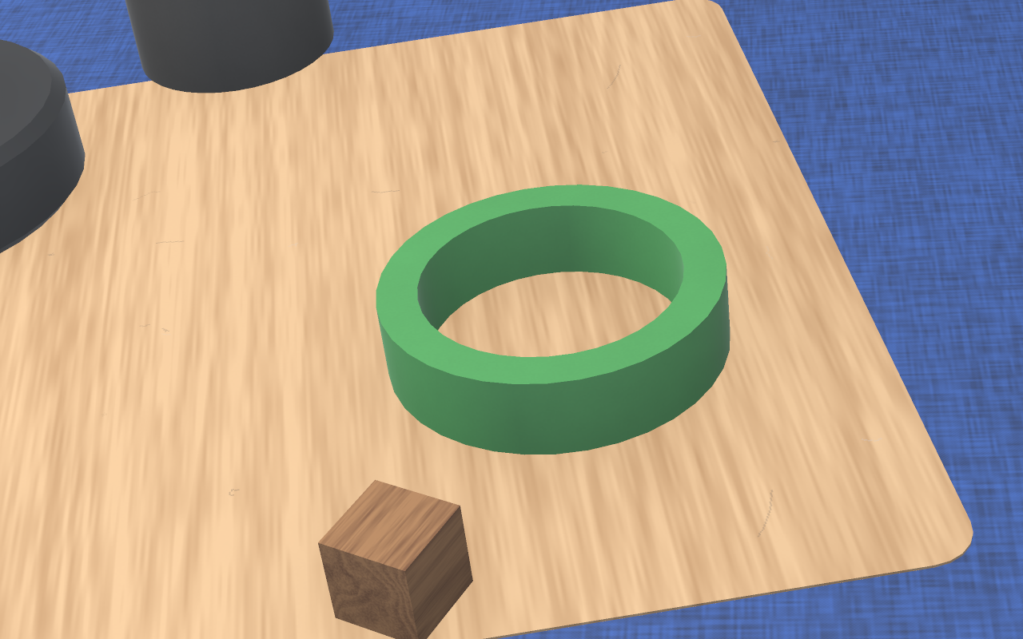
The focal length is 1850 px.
gripper aperture needed for the roll of tape?
3.8 inches
How far off is the roll of tape from whoever took this picture?
19.1 inches
